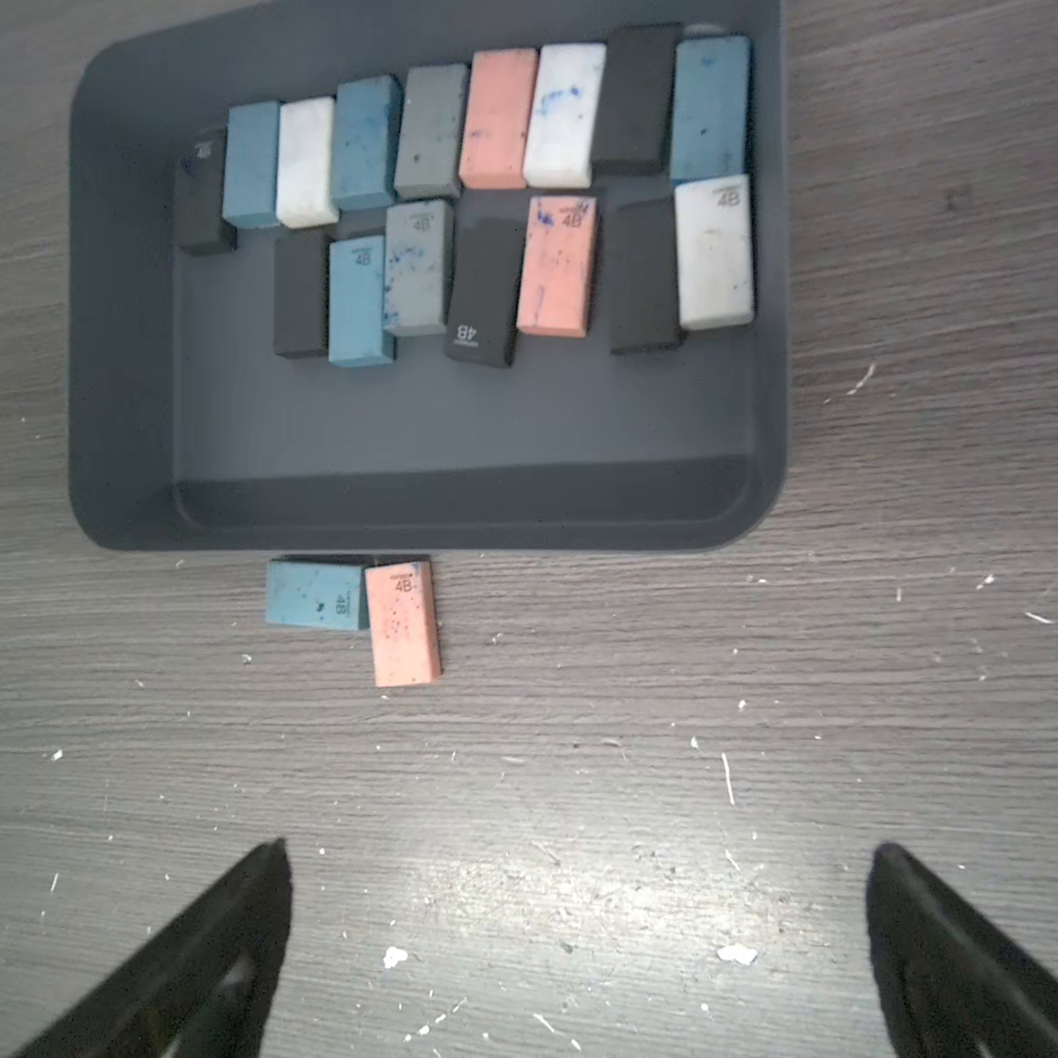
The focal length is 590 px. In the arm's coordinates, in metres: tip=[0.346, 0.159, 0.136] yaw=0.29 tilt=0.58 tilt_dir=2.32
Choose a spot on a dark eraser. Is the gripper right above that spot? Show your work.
Dark eraser: pixel (491, 244)
Going straight down, the gripper lands at: (690, 701)
Gap right in the picture ≈ -0.071 m
Gap up in the picture ≈ 0.157 m
Picture right, in the arm's axes = (cos(yaw), sin(yaw)) = (cos(0.29), sin(0.29)) = (0.958, 0.286)
Picture up, in the arm's axes = (-sin(yaw), cos(yaw)) = (-0.286, 0.958)
Move = gap right × picture right + gap up × picture up = -0.071 × (0.958, 0.286) + 0.157 × (-0.286, 0.958) = (-0.113, 0.130) m
Target = tip + move = (0.346, 0.159) + (-0.113, 0.130) = (0.233, 0.289) m
Distance to move = √((-0.113)² + 0.130²) = 0.172 m
Lined up (within 0.02 m)? 0.172 ≥ 0.02, so no
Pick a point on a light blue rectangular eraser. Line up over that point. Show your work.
Light blue rectangular eraser: pixel (250, 145)
Going straight down, the gripper lands at: (690, 701)
Gap right in the picture ≈ -0.179 m
Gap up in the picture ≈ 0.208 m
Picture right, in the arm's axes = (cos(yaw), sin(yaw)) = (cos(0.29), sin(0.29)) = (0.958, 0.286)
Picture up, in the arm's axes = (-sin(yaw), cos(yaw)) = (-0.286, 0.958)
Move = gap right × picture right + gap up × picture up = -0.179 × (0.958, 0.286) + 0.208 × (-0.286, 0.958) = (-0.231, 0.148) m
Target = tip + move = (0.346, 0.159) + (-0.231, 0.148) = (0.115, 0.307) m
Distance to move = √((-0.231)² + 0.148²) = 0.274 m
Lined up before moving (within 0.02 m)? 0.274 ≥ 0.02, so no
